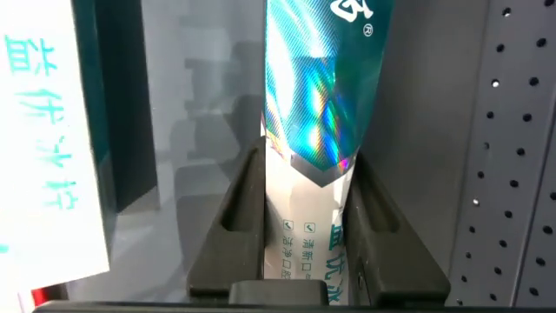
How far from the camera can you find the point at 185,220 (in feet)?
0.481

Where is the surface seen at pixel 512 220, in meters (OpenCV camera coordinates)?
(0.171, 0.047, 0.205)

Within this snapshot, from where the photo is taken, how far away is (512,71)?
0.195m

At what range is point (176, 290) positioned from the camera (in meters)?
0.151

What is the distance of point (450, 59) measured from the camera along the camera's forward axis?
0.203 metres

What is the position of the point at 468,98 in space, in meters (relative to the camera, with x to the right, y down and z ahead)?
(0.145, -0.044, 0.213)

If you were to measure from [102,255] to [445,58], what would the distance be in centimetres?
23.3

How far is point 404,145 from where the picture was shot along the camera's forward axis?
20.2cm

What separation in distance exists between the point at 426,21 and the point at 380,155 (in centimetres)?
9.5

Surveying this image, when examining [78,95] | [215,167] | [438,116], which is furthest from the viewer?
[438,116]

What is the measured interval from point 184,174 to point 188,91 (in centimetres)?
4.4

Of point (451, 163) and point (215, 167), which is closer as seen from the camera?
point (215, 167)

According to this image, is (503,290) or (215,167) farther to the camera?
(503,290)

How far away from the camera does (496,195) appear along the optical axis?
212 mm

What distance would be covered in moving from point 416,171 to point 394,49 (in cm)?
8.9

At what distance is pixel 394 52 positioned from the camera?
0.619 ft

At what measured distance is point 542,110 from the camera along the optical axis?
0.598ft

